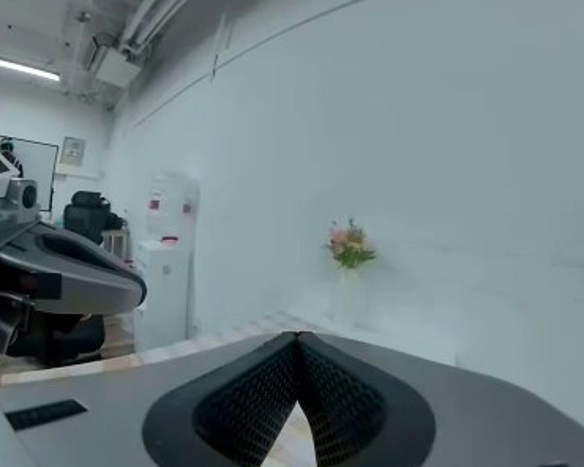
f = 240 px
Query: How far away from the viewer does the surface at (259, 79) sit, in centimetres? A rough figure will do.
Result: Roughly 111 centimetres from the viewpoint.
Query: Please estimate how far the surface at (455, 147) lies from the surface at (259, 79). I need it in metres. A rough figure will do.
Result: The distance is about 1.01 metres.
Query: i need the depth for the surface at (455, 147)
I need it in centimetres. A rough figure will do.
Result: Depth: 58 centimetres.
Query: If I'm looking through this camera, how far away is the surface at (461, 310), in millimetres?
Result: Maybe 583 millimetres.
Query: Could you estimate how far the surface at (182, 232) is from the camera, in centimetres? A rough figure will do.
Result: The depth is 146 centimetres.
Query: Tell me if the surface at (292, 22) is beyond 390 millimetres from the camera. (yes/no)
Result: Yes.
